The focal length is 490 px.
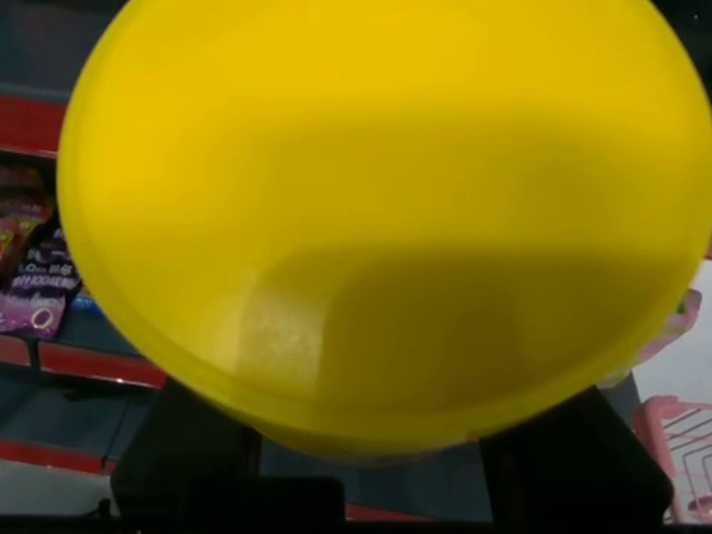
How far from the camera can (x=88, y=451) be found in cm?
93.1

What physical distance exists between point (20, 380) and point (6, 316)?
1.370ft

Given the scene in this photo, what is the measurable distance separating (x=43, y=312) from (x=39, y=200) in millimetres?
236

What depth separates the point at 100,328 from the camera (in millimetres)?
682

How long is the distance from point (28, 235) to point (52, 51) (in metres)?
0.474

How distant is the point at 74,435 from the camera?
94.4 centimetres

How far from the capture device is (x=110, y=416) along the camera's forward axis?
3.196 feet

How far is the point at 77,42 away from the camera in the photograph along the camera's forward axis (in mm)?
398

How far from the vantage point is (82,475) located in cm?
96.1

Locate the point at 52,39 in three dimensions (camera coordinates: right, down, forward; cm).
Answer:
(-26.0, -19.5, 39.7)

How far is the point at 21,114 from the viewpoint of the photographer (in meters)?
0.334

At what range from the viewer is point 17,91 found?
335 millimetres

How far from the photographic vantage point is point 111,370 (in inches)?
26.59

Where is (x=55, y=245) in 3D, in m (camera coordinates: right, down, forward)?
(-0.485, -0.034, 0.751)

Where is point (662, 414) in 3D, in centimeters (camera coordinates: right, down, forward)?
(31.9, 15.5, 53.2)
